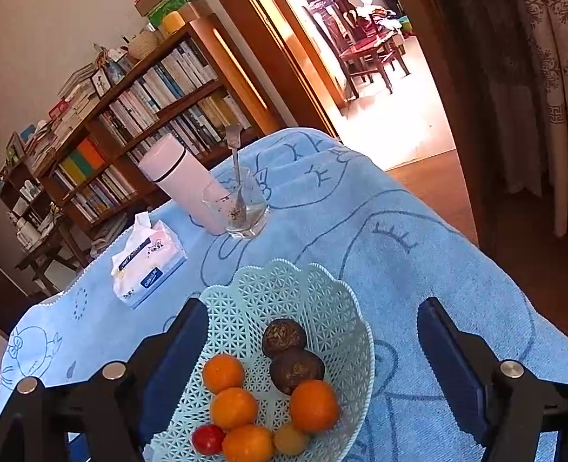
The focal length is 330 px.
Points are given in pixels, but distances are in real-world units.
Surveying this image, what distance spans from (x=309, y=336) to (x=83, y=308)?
1.724 ft

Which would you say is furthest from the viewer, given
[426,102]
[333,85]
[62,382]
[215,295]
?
[333,85]

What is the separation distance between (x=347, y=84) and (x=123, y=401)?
303.9cm

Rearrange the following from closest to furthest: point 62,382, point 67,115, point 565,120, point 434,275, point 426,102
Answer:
1. point 434,275
2. point 62,382
3. point 565,120
4. point 67,115
5. point 426,102

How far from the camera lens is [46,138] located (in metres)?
1.58

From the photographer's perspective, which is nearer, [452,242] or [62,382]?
[452,242]

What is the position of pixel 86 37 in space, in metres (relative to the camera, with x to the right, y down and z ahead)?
(-1.029, -0.953, 1.255)

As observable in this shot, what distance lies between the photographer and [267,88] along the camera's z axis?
4.607 feet

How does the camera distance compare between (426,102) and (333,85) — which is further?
(333,85)

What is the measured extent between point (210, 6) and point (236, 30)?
166mm

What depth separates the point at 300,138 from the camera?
21.10 inches

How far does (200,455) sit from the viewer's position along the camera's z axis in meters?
0.23

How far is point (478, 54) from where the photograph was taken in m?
0.74

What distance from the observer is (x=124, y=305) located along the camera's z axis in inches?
19.83

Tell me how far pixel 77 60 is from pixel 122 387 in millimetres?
1907

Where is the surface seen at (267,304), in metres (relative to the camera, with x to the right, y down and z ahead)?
(-0.016, 0.069, 0.311)

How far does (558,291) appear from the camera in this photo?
706 mm

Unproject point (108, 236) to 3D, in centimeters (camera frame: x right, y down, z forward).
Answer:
(-116.2, 4.7, 198.8)

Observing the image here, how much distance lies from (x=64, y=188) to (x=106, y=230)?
456 millimetres

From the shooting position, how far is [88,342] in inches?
19.11

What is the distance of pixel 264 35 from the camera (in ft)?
4.05

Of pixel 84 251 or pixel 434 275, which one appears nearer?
pixel 434 275

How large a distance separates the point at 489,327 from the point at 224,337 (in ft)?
0.79
